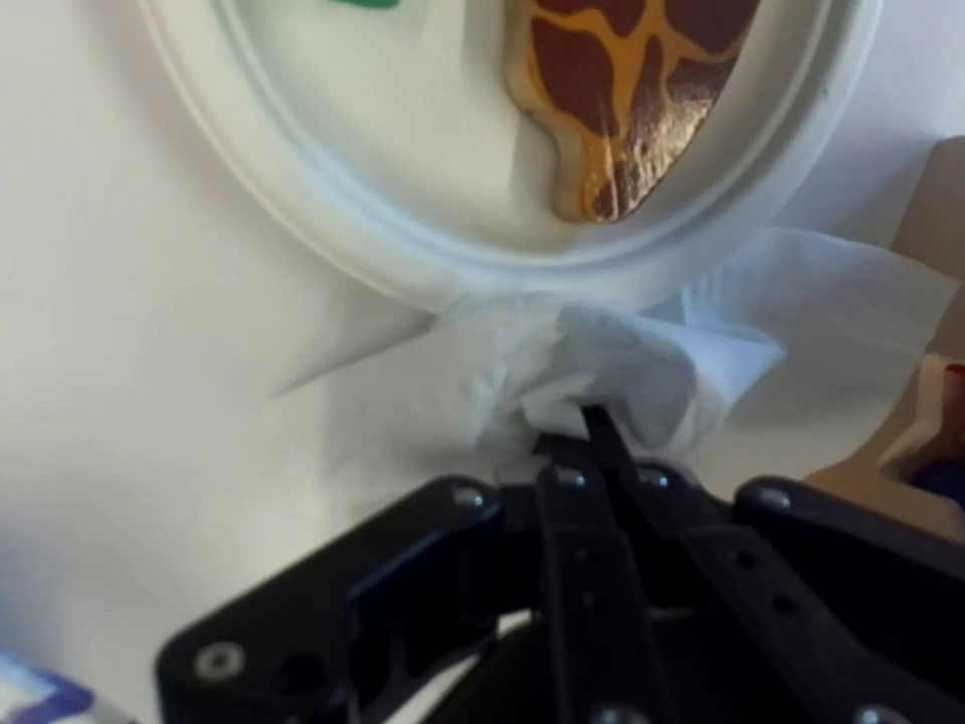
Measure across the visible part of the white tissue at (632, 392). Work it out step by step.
True size ~ 15.5 cm
Edge pixels: (280, 485), (944, 310)
Apparent size = sqrt((944 - 280)**2 + (485 - 310)**2) = 687 px
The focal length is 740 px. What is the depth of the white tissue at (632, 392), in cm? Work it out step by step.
Distance from the camera = focal length * true size / apparent size = 740 * 15.5 / 687 = 16.7 cm
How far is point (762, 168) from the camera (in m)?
0.167
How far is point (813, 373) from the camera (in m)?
0.177
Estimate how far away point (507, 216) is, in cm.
15.7
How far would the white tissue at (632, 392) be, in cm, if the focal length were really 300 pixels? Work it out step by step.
Distance from the camera = focal length * true size / apparent size = 300 * 15.5 / 687 = 6.8 cm
